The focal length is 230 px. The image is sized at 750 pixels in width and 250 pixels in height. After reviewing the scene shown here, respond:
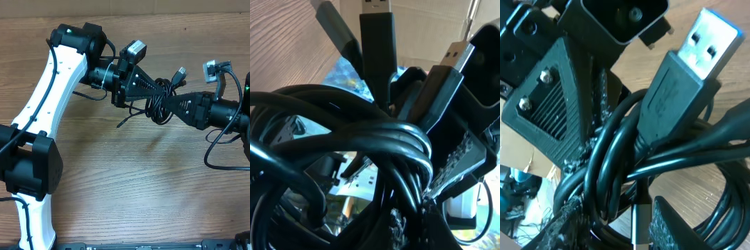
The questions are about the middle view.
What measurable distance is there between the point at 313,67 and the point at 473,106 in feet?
1.957

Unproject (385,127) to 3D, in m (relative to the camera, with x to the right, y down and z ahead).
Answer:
(0.004, 0.001, 0.087)

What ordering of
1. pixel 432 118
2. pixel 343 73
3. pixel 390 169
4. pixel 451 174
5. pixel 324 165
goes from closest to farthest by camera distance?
pixel 390 169
pixel 432 118
pixel 451 174
pixel 324 165
pixel 343 73

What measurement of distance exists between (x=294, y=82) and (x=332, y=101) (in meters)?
0.543

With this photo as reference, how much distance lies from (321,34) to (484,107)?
2.110ft

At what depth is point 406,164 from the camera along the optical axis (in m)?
0.088

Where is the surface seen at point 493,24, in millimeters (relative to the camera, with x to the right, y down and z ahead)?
(70, -60, 127)

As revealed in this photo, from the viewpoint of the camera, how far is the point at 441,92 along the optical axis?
0.361 ft

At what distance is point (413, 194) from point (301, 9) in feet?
1.960

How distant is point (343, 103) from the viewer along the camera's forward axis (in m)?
0.098

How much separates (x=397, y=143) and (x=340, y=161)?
393 millimetres

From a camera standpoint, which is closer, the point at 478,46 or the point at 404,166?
the point at 404,166

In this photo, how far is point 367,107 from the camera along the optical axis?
3.78 inches

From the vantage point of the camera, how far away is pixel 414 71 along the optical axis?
0.179 meters

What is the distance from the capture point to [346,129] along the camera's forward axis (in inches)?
3.33

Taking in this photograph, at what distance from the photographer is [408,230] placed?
0.273 feet

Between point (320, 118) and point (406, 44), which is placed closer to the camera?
point (320, 118)

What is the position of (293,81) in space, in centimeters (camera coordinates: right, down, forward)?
(-19.2, -10.4, 59.7)

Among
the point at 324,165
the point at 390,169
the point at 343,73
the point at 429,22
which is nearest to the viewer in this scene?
the point at 390,169

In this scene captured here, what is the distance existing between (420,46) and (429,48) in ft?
0.111

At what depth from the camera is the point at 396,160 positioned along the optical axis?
0.088 meters

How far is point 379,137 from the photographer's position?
8.2cm

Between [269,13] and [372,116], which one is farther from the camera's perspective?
[269,13]
